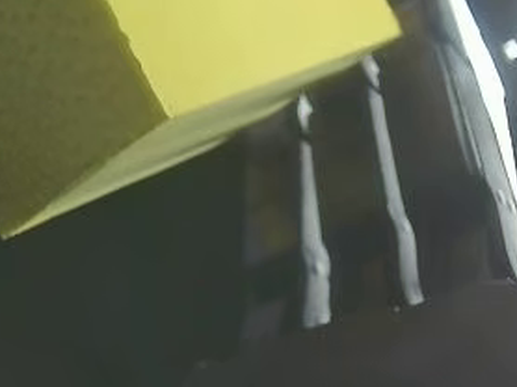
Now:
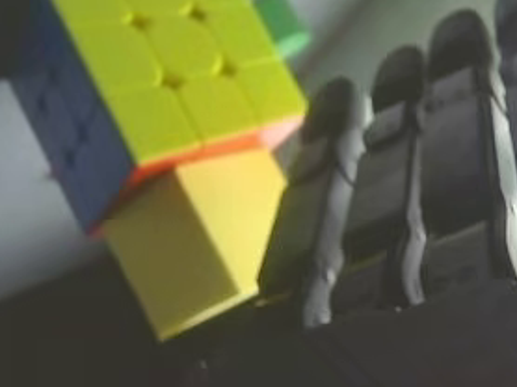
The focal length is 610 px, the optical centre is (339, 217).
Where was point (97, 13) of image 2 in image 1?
out of view
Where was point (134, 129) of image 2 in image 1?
out of view
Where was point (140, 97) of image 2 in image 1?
out of view
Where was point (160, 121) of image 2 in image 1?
out of view
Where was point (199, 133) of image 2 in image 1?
out of view
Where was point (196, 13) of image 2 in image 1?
out of view
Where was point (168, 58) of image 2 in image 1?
out of view
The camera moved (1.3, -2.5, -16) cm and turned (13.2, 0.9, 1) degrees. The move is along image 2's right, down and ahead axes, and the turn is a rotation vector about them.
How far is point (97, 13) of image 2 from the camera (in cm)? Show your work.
In image 1: out of view, so can't triangulate
Estimated depth: about 24.2 cm
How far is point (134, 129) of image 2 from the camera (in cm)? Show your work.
In image 1: out of view, so can't triangulate
Estimated depth: about 23.2 cm
